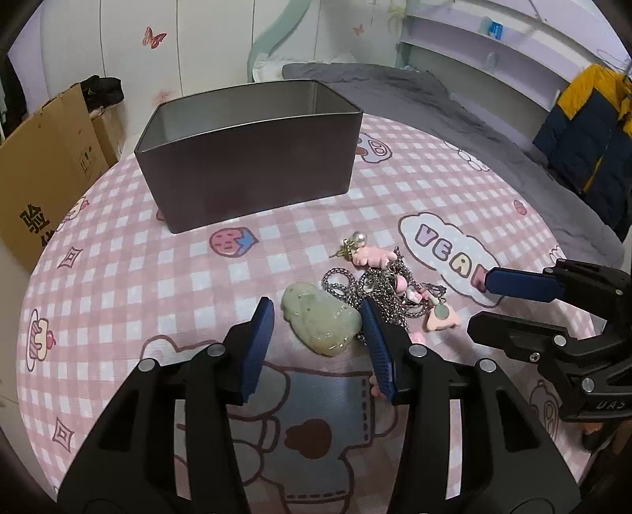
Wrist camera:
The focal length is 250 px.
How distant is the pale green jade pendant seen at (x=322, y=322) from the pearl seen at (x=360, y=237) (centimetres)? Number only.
6.1

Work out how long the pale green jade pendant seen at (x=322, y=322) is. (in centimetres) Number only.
4.1

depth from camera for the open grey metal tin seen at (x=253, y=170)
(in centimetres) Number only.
14.0

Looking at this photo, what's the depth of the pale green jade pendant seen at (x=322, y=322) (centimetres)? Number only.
11.3

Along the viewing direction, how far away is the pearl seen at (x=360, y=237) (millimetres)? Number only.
150

